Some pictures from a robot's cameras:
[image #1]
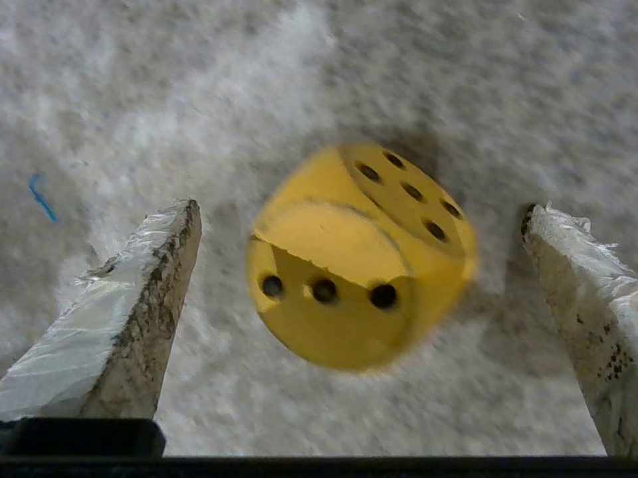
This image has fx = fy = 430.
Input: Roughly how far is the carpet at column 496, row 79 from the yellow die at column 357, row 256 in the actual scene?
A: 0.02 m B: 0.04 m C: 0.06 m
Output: C
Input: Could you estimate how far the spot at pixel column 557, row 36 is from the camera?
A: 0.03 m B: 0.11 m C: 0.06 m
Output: B
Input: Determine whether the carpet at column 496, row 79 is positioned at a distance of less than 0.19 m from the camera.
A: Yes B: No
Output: A
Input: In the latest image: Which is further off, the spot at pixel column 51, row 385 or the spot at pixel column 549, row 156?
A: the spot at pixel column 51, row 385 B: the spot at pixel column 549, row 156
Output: B
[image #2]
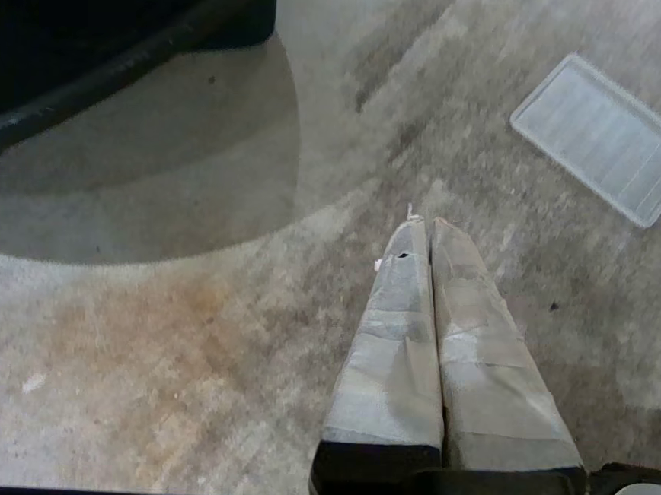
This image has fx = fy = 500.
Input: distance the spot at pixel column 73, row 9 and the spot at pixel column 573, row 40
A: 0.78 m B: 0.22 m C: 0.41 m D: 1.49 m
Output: A
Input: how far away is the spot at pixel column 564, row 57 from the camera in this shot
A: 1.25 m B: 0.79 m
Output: B
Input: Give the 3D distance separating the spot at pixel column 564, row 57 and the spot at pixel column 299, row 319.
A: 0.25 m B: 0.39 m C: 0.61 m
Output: C
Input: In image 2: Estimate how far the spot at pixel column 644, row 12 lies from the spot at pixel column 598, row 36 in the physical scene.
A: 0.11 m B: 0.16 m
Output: A
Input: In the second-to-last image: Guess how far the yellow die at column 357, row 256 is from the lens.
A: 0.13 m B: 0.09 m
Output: B
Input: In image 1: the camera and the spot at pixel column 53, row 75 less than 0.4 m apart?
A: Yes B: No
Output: A
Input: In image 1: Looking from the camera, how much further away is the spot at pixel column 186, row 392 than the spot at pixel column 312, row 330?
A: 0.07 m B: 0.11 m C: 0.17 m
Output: B
